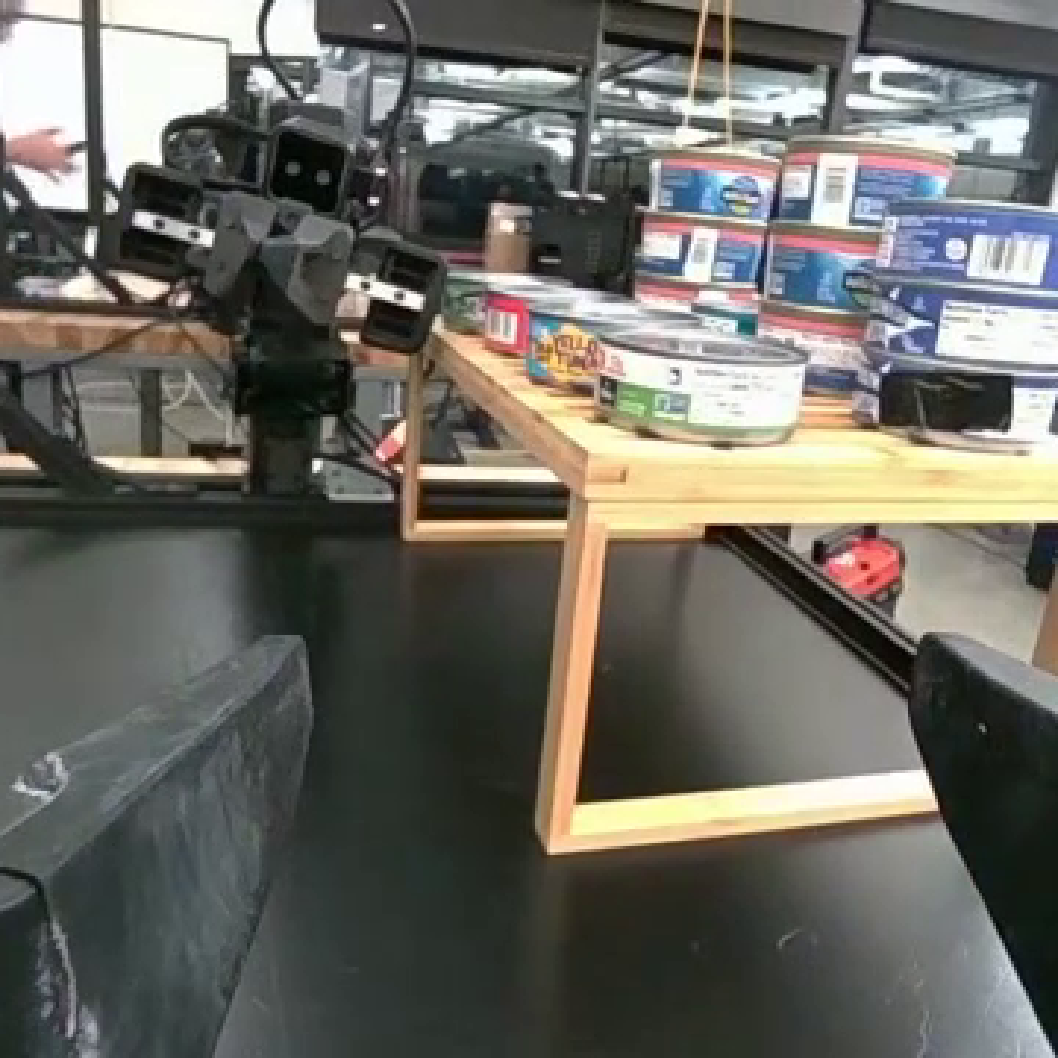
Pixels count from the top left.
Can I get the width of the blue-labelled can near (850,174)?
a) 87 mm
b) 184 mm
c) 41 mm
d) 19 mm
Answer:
c
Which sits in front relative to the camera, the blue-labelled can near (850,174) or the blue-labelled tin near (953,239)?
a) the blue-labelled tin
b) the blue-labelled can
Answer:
a
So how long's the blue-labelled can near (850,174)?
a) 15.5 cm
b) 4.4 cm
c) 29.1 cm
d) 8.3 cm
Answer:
d
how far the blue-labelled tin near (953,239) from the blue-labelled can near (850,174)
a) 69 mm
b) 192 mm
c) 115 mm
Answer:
c
